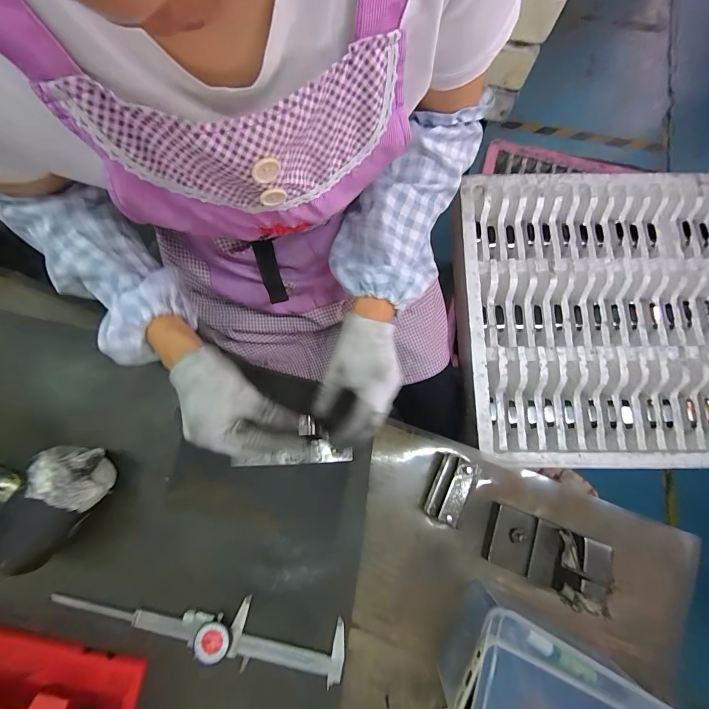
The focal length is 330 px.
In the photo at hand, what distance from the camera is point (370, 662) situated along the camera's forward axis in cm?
36.5

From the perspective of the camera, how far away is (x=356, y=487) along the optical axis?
1.315 feet

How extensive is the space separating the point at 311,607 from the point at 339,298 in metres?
0.388

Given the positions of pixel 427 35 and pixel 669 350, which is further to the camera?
pixel 669 350

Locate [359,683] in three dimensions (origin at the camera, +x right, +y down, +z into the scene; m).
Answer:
(0.005, 0.355, 0.360)

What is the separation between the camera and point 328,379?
342mm

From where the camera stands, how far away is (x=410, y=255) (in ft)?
1.171

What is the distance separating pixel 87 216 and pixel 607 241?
2.726ft

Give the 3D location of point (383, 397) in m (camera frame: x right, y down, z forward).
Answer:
(0.029, 0.042, 0.331)

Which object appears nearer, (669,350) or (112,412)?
(112,412)

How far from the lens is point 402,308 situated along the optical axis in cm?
36.5

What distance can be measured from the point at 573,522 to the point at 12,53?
1.993 ft

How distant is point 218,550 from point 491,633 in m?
0.292

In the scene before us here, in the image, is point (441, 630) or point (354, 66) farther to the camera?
point (441, 630)

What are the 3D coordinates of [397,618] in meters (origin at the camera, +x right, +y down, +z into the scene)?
(0.048, 0.297, 0.377)

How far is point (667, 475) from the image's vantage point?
1214 mm

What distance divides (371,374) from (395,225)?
0.156 meters

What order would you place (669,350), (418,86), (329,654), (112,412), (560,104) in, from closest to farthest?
1. (418,86)
2. (329,654)
3. (112,412)
4. (669,350)
5. (560,104)

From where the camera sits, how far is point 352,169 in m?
0.275

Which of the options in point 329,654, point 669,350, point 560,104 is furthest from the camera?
point 560,104

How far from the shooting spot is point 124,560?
0.387 m

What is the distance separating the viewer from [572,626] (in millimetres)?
379

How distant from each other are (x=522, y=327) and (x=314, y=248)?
42.7 centimetres
